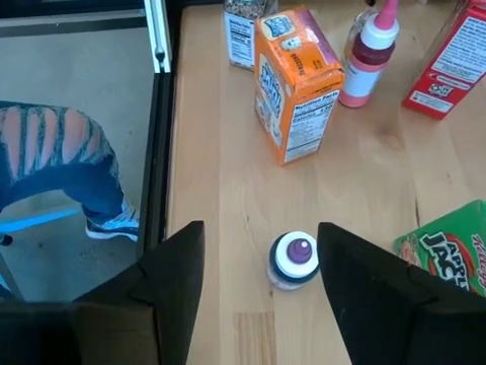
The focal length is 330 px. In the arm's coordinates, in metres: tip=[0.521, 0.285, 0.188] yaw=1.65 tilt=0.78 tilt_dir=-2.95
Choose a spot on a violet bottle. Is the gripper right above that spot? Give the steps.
Violet bottle: at (296, 258)
Where the gripper would land: (268, 291)
Offset right in the picture: about 0.017 m
Offset up in the picture: about 0.011 m
Picture right, in the arm's axes = (cos(yaw), sin(yaw)) = (cos(1.65), sin(1.65)) = (-0.079, 0.997)
Picture up, in the arm's axes = (-sin(yaw), cos(yaw)) = (-0.997, -0.079)
Move = offset right * picture right + offset up * picture up = 0.017 * (-0.079, 0.997) + 0.011 * (-0.997, -0.079) = (-0.012, 0.016) m
Goal = tip + move = (0.521, 0.285) + (-0.012, 0.016) = (0.509, 0.301) m
Distance to move = sqrt((-0.012)^2 + 0.016^2) = 0.02000 m
Lined up (within 0.02 m)? 0.02000 >= 0.02, so no
